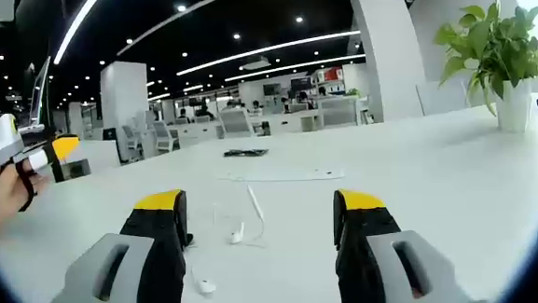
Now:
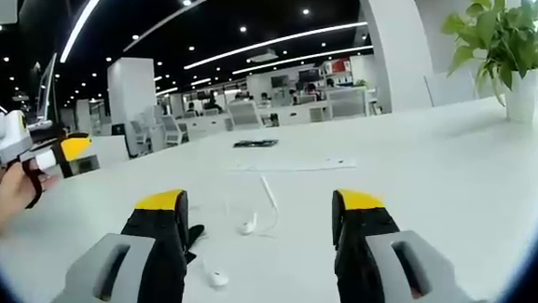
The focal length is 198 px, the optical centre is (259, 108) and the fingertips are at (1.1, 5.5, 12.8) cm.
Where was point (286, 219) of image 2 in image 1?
[275, 229]
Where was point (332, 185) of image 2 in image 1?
[321, 195]
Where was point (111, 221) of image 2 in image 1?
[104, 226]
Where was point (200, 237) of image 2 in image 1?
[189, 246]
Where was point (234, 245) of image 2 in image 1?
[223, 254]
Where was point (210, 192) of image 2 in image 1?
[201, 200]
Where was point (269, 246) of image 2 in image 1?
[258, 254]
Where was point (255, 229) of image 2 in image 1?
[243, 239]
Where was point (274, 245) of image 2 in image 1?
[264, 253]
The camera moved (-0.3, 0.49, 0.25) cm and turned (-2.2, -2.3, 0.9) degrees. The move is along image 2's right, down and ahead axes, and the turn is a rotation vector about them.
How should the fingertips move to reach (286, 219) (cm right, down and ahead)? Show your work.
Same point in image 1: (275, 229)
Lens distortion: too large to triangulate
Estimated depth ≈ 20.8 cm
Right of the camera ≈ 3.2 cm
Down from the camera ≈ 13.3 cm
From the fingertips = (right, down, depth) - fingertips = (3.2, 13.3, 20.8) - (1.1, 5.5, 12.8) = (2.1, 7.8, 8.0) cm
Would closing now pinch that exact spot? no
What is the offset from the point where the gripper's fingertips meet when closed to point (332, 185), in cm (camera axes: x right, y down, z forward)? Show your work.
Same point in image 1: (321, 195)
Lens distortion: too large to triangulate
Estimated depth ≈ 28.3 cm
Right of the camera ≈ 11.6 cm
Down from the camera ≈ 12.2 cm
From the fingertips = (right, down, depth) - fingertips = (11.6, 12.2, 28.3) - (1.1, 5.5, 12.8) = (10.5, 6.7, 15.5) cm
Would closing now pinch that exact spot? no
